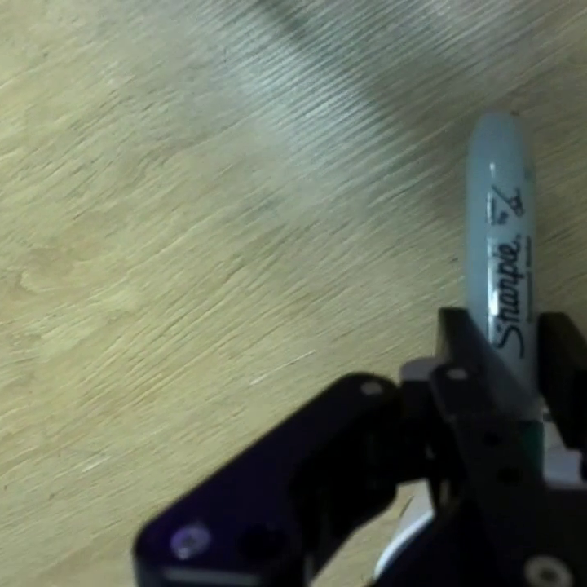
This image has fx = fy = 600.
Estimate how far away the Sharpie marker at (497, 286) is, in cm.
16.1
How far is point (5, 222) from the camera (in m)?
0.341
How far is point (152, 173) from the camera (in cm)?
32.6
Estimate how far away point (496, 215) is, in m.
0.164
